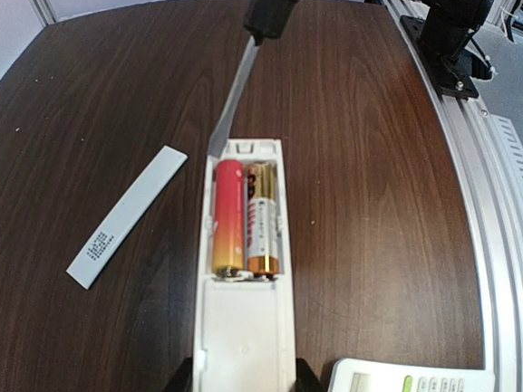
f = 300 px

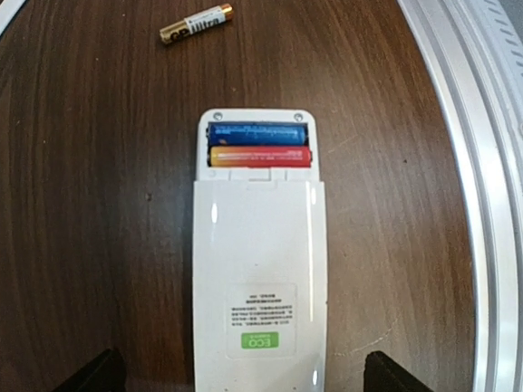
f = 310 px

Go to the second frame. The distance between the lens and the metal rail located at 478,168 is 14.2cm.
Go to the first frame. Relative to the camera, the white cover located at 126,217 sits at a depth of 25.4cm.
